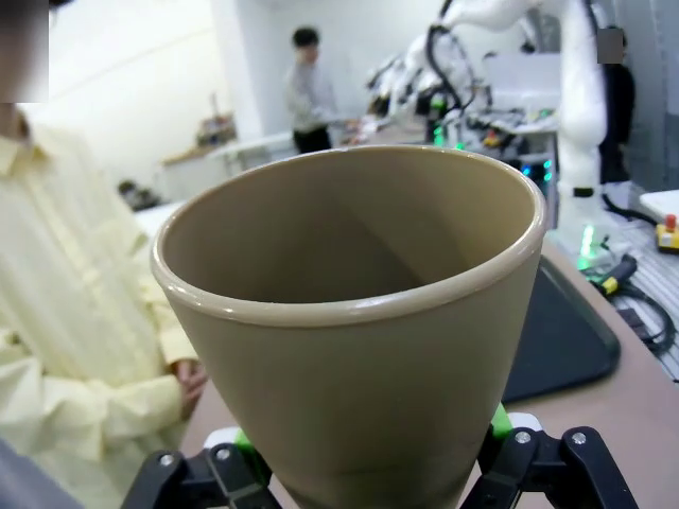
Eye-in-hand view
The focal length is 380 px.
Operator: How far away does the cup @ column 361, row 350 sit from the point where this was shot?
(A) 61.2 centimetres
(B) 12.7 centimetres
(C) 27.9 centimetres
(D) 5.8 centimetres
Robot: D
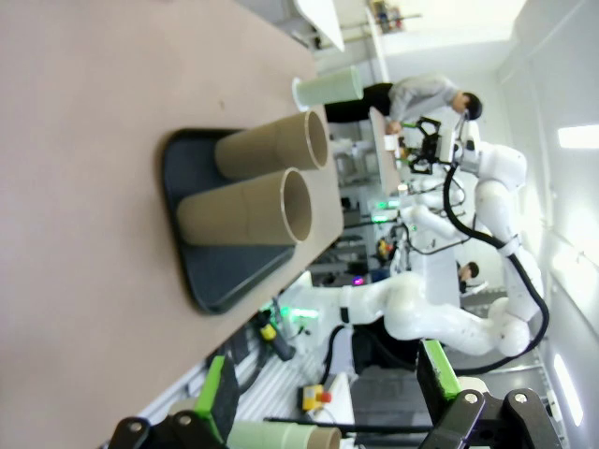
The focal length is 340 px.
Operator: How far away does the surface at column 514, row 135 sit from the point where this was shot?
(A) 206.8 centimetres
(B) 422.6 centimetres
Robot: B
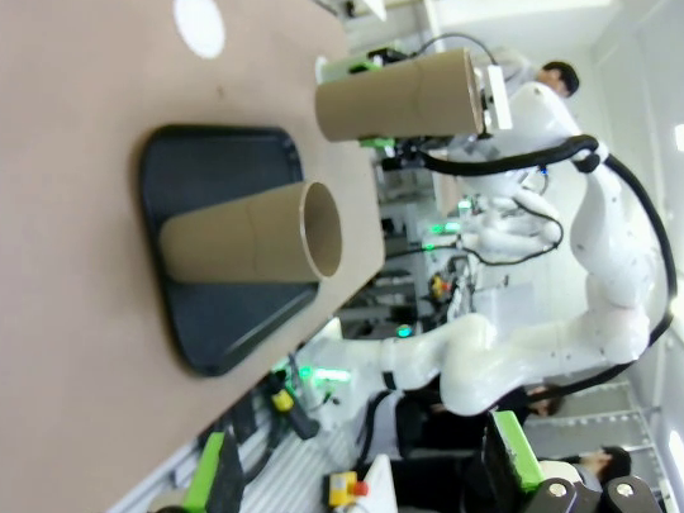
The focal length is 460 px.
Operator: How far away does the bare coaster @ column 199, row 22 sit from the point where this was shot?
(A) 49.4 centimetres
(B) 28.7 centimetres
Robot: A
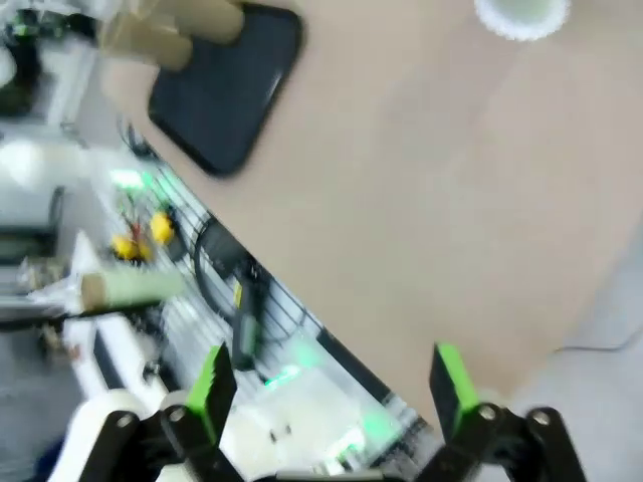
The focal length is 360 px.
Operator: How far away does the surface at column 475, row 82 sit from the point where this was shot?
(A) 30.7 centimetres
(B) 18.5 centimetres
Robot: A
